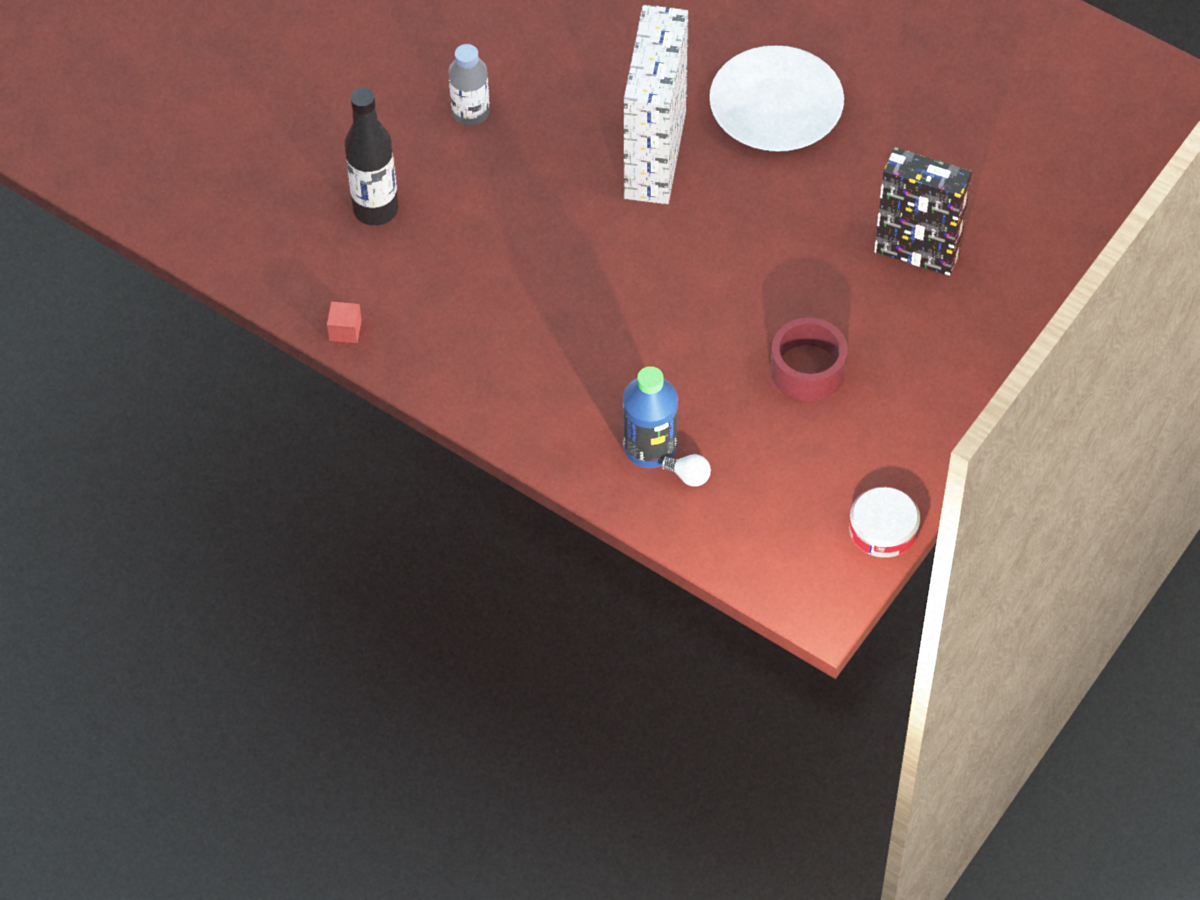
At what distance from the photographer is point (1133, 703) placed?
4.63m

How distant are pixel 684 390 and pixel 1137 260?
736 millimetres

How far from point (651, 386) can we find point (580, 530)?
40.84 inches

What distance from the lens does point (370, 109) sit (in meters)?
3.93

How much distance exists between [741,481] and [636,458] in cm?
13.3

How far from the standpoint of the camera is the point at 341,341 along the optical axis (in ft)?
13.15

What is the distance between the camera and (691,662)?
4.67 m

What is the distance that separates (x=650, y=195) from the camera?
4109 millimetres

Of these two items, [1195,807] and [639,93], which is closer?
[639,93]

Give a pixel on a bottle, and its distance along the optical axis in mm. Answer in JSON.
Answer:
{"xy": [650, 419], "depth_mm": 3811}

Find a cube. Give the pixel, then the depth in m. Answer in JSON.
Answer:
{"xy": [344, 322], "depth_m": 3.980}

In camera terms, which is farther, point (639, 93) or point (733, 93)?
point (733, 93)

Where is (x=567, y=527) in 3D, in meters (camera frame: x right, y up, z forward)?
(-0.050, -0.119, 4.800)

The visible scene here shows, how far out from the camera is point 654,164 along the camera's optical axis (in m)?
4.05

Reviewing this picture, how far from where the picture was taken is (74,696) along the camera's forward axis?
15.266ft

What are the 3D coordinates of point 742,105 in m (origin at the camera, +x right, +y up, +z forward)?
(0.191, 0.461, 4.201)

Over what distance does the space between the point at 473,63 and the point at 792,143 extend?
17.11 inches

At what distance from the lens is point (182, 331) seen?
16.410 feet
